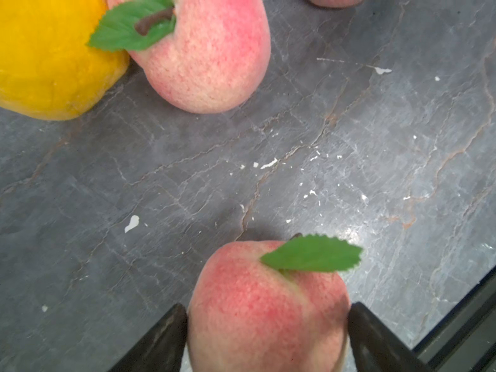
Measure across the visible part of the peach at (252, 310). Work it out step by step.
Actual size ≈ 6.8 cm
Edge pixels: (188, 310), (348, 310)
Size in pixels = 348 - 188 = 160 px
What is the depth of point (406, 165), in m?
0.177
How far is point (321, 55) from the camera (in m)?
0.171
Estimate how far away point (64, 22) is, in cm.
9.0
